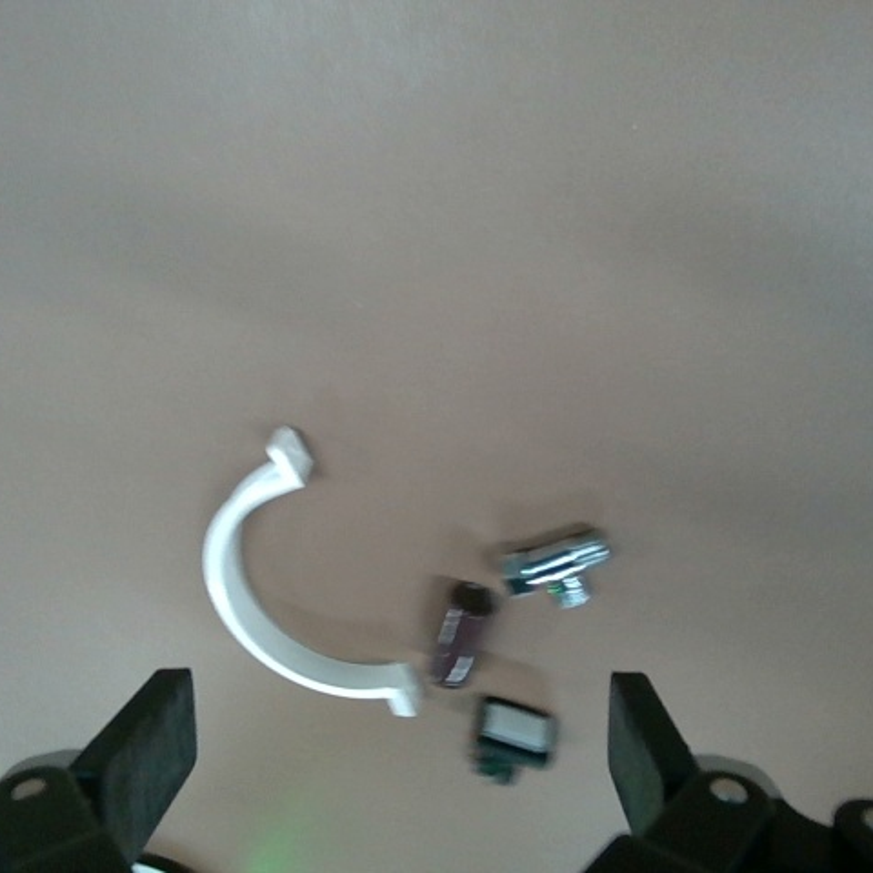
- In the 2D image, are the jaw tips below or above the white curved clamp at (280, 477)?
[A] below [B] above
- A
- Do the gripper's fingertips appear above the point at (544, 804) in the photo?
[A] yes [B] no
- A
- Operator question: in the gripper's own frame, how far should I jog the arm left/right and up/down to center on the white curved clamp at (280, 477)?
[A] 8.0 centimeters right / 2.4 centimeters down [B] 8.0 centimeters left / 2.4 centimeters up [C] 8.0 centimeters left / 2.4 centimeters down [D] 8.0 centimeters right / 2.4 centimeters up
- B
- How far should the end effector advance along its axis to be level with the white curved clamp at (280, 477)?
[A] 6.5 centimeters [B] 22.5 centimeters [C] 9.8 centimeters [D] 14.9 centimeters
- B
